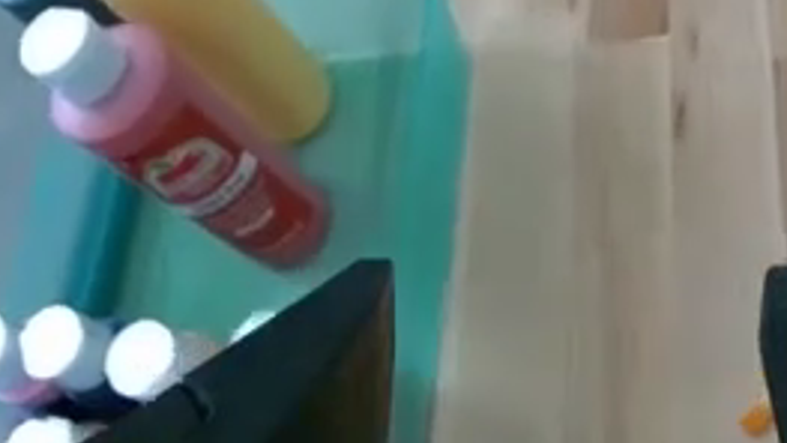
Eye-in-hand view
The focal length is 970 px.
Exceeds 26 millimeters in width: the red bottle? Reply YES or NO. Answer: YES
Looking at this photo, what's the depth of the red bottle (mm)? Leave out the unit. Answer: 333
